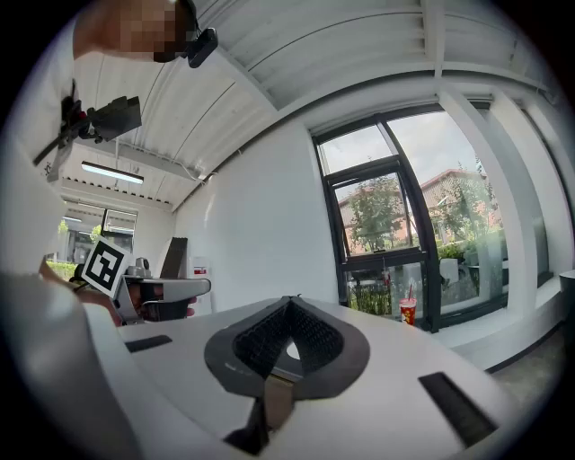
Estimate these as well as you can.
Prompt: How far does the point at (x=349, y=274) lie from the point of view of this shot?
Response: 117.6 centimeters

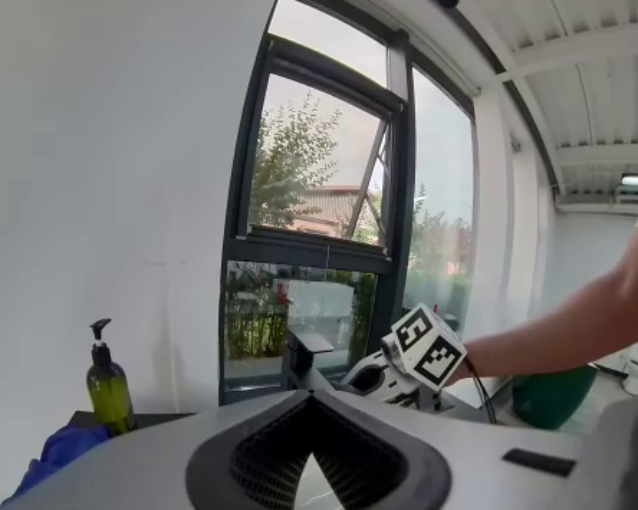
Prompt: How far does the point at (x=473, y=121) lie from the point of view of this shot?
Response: 161.8 centimeters

